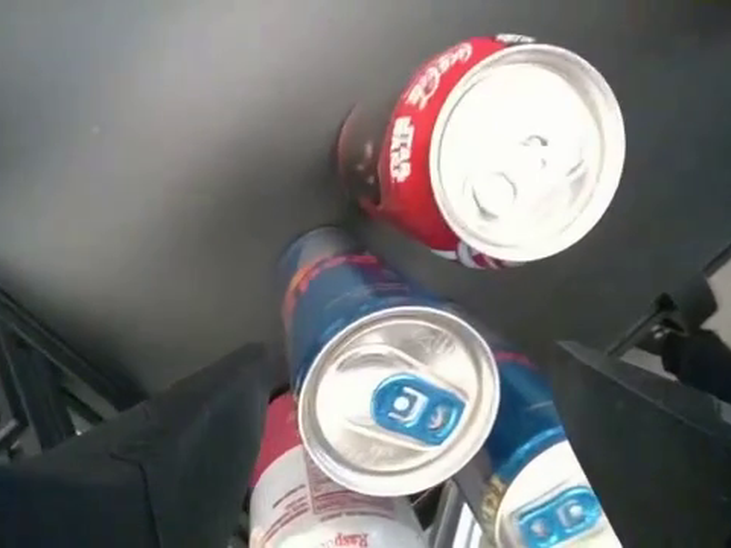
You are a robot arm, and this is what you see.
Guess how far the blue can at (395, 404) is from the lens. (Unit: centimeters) 12.6 centimeters
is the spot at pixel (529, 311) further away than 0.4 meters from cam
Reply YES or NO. NO
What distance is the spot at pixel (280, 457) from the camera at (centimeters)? 19.1 centimeters
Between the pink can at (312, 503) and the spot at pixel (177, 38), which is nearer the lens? the pink can at (312, 503)
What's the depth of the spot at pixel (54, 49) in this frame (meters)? 0.202 meters
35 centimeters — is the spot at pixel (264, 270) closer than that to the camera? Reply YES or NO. YES
